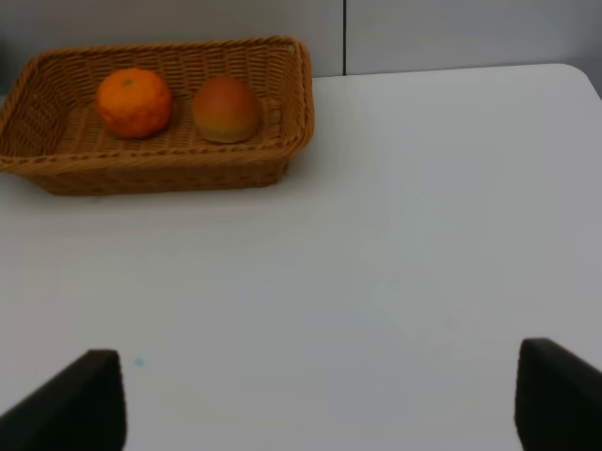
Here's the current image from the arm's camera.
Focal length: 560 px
Relative to the gripper, is the tan basket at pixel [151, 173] on the left? (Y/N)
Y.
find the forward offset of the tan basket from the fingertips along the gripper's axis
About 39.8 cm.
